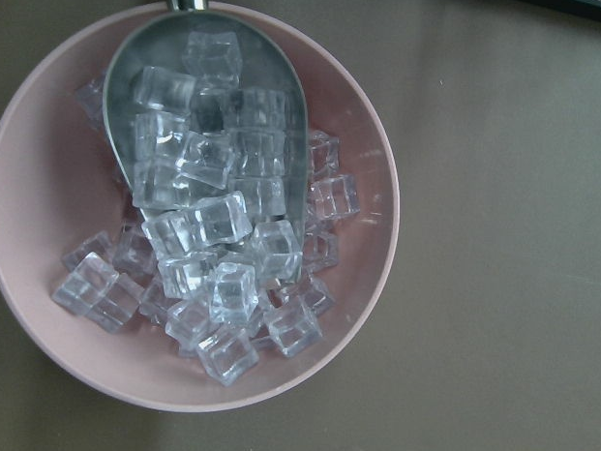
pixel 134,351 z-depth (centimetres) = 25.2
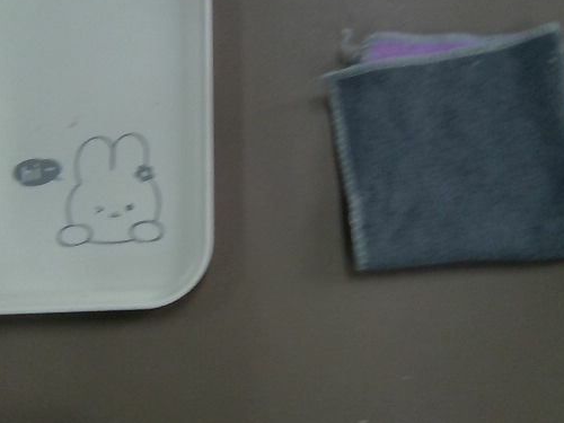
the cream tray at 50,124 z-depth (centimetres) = 29.7
